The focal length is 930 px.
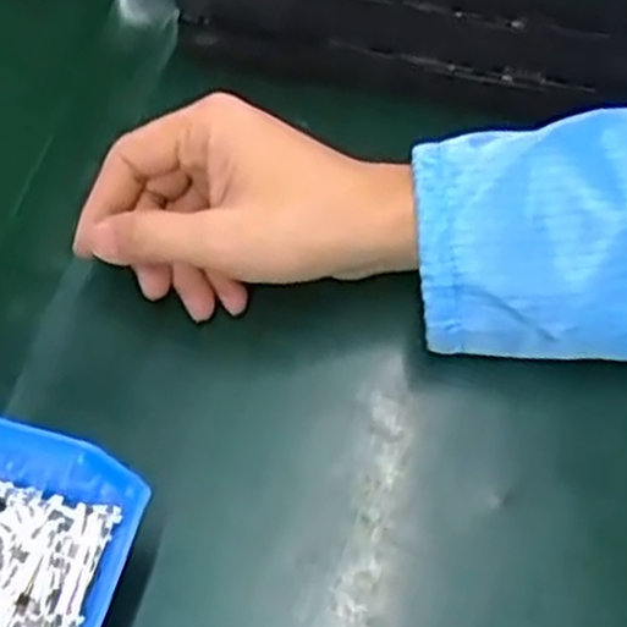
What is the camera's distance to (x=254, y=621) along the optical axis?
0.354 metres

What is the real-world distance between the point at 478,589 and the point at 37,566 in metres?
0.166

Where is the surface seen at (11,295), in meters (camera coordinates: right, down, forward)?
(-0.140, -0.008, 0.437)

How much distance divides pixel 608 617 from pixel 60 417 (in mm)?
240

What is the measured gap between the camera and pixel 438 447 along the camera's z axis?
386mm

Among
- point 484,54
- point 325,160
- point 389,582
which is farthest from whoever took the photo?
point 484,54

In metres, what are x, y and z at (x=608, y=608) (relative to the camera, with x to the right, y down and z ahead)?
(0.112, 0.113, 0.348)

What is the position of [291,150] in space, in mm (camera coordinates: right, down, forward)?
(-9, -68, 394)

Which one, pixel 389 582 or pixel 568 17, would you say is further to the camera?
pixel 568 17

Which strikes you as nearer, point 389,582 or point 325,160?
point 389,582

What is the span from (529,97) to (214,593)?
0.931ft

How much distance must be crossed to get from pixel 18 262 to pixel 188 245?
114 millimetres

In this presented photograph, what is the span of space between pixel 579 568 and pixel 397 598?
0.072 metres

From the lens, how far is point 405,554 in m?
0.362

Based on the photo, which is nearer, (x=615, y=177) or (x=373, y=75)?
(x=615, y=177)

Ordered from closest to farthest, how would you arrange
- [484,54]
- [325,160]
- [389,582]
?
[389,582], [325,160], [484,54]

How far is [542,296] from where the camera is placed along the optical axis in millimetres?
371

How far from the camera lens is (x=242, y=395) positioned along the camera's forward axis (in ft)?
1.335

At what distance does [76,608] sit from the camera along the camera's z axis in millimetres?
328

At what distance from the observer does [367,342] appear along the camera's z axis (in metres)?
0.411

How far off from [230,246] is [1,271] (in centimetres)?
13.1

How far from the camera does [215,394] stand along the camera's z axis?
16.04 inches

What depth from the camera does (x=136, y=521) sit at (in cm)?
33.9
